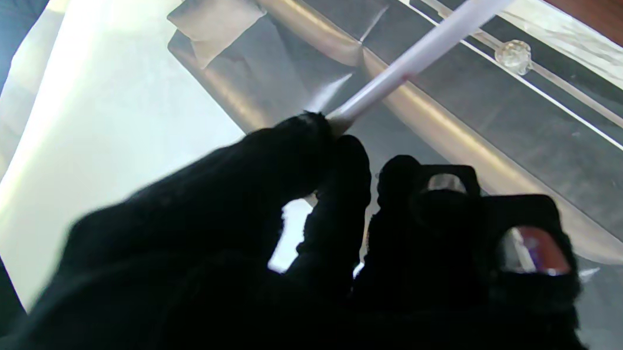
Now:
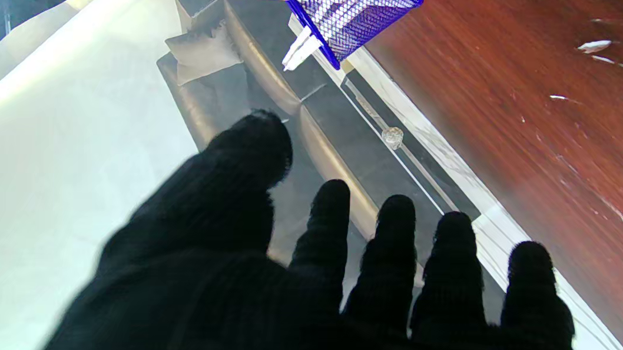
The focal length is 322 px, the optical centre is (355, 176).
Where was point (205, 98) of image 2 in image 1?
[239, 75]
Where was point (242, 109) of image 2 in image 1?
[288, 77]
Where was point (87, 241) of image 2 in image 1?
hidden
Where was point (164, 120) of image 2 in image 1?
[201, 117]
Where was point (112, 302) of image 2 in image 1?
on the gripper
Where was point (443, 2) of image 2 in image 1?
out of view
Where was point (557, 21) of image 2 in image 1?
out of view
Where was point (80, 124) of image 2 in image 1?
[115, 148]
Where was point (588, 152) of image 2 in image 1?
out of view
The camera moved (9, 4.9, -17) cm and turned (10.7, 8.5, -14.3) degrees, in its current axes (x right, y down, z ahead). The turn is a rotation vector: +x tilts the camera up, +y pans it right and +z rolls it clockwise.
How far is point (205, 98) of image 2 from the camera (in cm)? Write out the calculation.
Match in image 1: (239, 75)
Lens distortion: small
With the camera's turn undone = (239, 75) rotated by (-10.7, -8.5, 14.3) degrees = (212, 102)
Shift in x = 212 − 205 = 7 px, too small to triangulate
Estimated depth ≈ 73.4 cm
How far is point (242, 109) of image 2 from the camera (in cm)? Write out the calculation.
Match in image 1: (288, 77)
Lens distortion: small
With the camera's turn undone = (288, 77) rotated by (-10.7, -8.5, 14.3) degrees = (260, 118)
Shift in x = 260 − 242 = 18 px
Pixels from centre = 260 − 355 = -95 px
Depth = (focal length × move right − pixels from centre × move ahead) / shift = (322 × 9 − (-95) × (-17)) / 18 = (2898 − 1615) / 18 = 1283 / 18 = 71.3 cm
